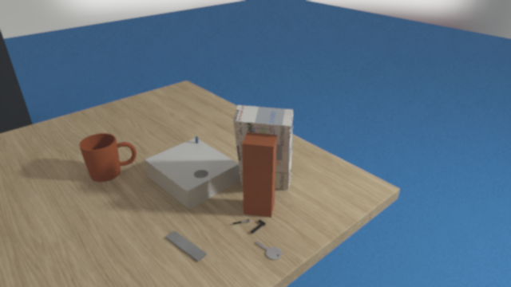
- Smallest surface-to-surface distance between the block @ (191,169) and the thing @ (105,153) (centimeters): 3.7
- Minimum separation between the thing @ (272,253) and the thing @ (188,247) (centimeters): 8.7
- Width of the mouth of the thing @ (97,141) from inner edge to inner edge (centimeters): 6.7
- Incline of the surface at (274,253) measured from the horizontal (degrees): 1
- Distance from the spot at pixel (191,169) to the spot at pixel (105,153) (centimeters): 18.0
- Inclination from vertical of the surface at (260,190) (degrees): 0
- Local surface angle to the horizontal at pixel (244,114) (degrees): 17
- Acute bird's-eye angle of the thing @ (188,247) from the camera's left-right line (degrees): 40
